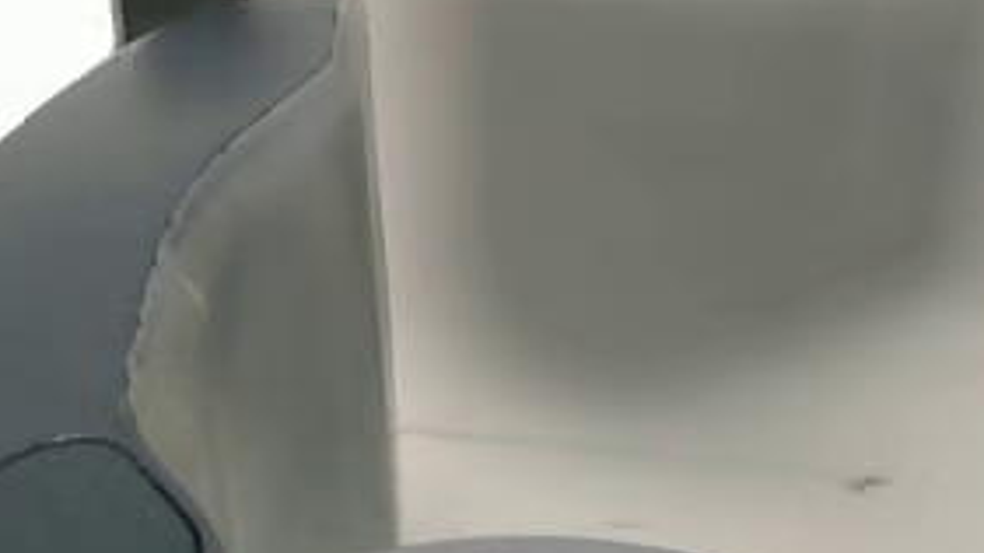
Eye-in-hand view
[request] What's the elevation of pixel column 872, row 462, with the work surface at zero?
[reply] 0.000 meters
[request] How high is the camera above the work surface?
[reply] 0.192 meters
